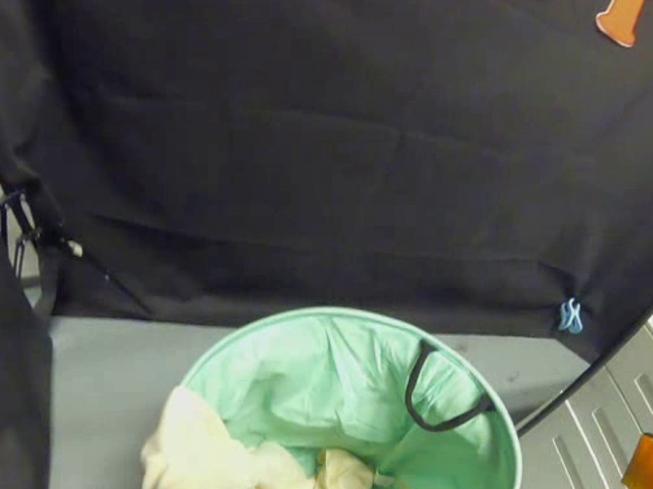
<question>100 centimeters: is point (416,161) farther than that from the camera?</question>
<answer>No</answer>
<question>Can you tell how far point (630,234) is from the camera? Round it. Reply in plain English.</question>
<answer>It's 89 centimeters away.</answer>
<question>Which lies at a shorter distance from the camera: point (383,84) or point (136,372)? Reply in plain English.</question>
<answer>Should be point (383,84).</answer>
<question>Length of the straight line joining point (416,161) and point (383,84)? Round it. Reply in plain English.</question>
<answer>Close to 18 centimeters.</answer>
